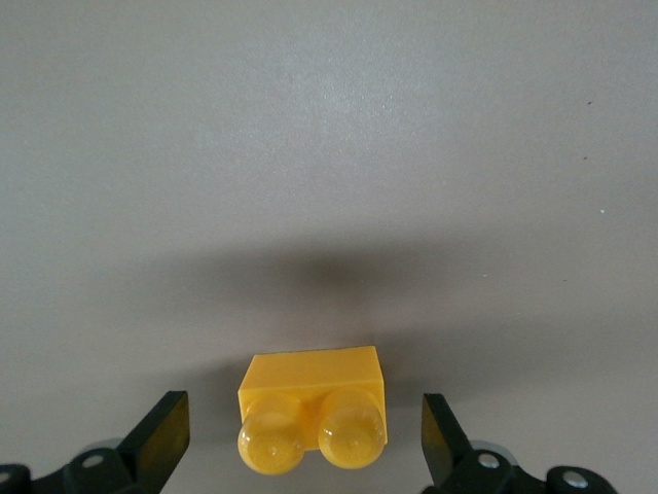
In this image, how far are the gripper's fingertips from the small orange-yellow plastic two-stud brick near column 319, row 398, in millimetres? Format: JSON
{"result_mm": 6}

